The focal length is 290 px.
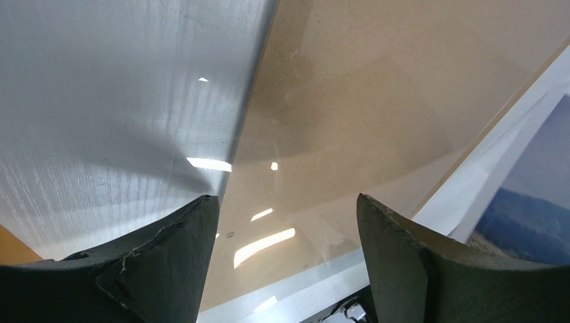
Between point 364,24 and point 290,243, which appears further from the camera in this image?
point 290,243

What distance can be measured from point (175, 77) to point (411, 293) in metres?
0.107

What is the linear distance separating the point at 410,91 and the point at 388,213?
0.117 m

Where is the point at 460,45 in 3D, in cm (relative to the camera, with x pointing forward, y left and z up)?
(19.1, -11.4, 7.8)

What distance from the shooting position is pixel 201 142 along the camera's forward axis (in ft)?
0.449

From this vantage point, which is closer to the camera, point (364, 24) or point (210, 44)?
point (210, 44)

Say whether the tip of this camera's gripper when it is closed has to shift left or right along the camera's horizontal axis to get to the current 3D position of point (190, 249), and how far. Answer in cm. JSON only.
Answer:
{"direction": "left", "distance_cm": 3.5}

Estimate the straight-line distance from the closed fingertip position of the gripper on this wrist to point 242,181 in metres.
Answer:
0.034

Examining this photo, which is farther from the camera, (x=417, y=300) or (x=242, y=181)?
(x=242, y=181)

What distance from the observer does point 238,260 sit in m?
0.234

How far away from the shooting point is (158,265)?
0.083 meters

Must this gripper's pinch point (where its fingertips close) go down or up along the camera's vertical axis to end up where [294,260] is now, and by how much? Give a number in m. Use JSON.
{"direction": "down", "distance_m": 0.077}

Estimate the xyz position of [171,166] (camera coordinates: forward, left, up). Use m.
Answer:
(0.137, 0.056, -0.002)

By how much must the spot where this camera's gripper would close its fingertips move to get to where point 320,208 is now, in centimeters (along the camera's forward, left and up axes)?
(9.5, -2.8, -2.0)

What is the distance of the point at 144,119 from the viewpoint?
0.378 feet

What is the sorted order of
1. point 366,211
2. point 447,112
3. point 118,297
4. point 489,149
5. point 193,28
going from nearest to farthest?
point 118,297
point 193,28
point 366,211
point 447,112
point 489,149

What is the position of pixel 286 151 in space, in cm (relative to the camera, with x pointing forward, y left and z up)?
(17.1, 0.1, 0.7)

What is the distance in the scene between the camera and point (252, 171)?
170 mm

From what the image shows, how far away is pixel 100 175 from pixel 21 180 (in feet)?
0.083

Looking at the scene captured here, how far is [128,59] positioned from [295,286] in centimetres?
31.2

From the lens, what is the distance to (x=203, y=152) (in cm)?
14.1

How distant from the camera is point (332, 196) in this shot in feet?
0.786

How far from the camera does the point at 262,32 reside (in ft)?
0.375

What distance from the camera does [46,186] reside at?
115 mm

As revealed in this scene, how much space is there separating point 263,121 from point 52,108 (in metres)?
0.084

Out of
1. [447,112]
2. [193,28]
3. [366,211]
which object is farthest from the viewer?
[447,112]

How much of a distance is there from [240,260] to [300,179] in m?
0.089
